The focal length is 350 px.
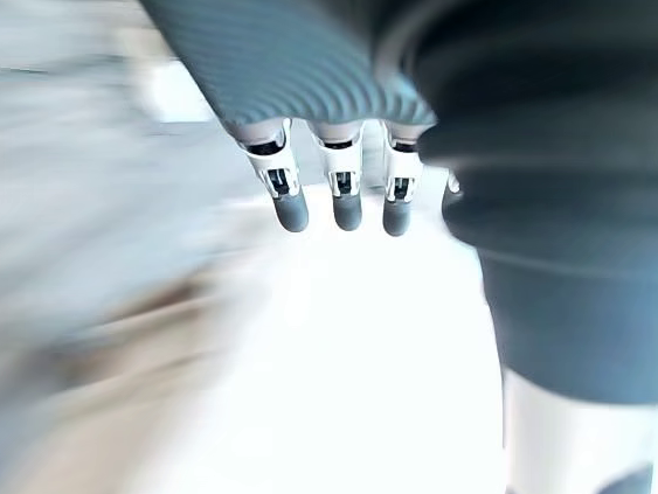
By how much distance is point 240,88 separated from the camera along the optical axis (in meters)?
0.079

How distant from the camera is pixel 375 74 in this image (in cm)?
6.7

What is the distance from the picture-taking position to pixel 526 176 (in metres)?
0.050

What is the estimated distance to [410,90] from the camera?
70 millimetres

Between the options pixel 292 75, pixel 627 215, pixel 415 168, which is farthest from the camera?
pixel 415 168

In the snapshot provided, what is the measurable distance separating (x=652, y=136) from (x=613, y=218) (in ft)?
0.035

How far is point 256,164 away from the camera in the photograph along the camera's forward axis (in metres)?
0.137

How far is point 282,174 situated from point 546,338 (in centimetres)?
11.4

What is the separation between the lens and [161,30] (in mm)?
72

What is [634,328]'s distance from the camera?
49 mm

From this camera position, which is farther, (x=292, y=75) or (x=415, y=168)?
(x=415, y=168)

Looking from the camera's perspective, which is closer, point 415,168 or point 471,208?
point 471,208

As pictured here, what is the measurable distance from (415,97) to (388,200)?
99mm

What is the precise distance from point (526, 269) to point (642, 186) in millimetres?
18

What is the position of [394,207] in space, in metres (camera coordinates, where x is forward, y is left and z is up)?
(0.171, -0.032, 0.019)

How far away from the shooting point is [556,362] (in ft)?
0.186

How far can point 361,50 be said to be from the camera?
6.3 centimetres

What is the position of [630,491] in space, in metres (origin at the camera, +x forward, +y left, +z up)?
(0.058, -0.056, -0.045)

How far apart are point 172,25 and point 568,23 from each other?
0.064 m

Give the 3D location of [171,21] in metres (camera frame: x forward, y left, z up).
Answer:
(0.068, 0.028, 0.040)

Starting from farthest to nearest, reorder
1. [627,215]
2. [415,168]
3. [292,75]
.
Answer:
1. [415,168]
2. [292,75]
3. [627,215]

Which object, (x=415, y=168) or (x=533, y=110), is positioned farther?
(x=415, y=168)

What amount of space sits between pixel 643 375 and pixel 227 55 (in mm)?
92
